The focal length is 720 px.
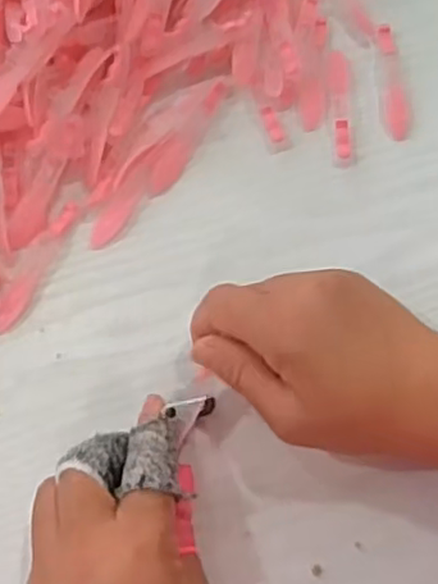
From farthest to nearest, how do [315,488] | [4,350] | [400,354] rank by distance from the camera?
[4,350] > [315,488] > [400,354]

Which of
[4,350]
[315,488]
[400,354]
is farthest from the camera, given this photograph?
[4,350]

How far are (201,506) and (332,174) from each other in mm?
186

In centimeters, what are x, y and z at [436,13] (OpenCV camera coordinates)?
(13.6, -17.4, 42.6)

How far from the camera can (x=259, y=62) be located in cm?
41.0

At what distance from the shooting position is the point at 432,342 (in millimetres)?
309

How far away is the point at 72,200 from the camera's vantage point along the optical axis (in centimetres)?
41.0

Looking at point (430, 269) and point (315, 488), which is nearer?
point (315, 488)

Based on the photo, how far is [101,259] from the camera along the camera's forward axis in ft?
1.307

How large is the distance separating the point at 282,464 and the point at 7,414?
0.452ft

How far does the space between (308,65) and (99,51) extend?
0.403 feet

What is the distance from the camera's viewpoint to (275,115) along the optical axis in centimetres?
40.9

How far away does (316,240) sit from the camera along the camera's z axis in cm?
39.3

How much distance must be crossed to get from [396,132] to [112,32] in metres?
0.177

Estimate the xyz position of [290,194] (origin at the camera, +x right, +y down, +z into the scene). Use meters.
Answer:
(0.040, -0.055, 0.395)

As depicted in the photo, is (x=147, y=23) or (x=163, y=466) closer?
(x=163, y=466)

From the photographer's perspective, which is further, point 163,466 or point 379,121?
point 379,121

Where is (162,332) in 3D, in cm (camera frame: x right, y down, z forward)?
(-2.9, 2.0, 38.3)

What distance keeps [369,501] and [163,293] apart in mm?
145

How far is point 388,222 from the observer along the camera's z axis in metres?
0.395

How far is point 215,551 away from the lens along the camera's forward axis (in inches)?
13.64

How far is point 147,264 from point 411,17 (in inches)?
8.88

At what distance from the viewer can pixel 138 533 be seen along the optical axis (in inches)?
11.82
